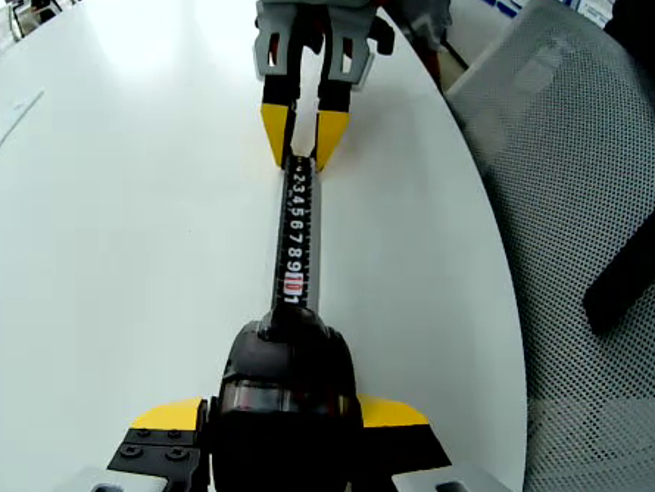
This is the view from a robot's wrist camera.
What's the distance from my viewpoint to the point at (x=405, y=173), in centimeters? 25.1 centimeters.
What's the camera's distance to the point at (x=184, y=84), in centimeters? 29.3 centimeters.
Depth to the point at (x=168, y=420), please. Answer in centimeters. 7.9 centimeters.
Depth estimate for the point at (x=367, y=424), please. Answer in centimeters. 8.3 centimeters.
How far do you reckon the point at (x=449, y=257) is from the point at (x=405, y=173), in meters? 0.081 meters.
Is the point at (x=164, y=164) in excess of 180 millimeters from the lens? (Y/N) Y.
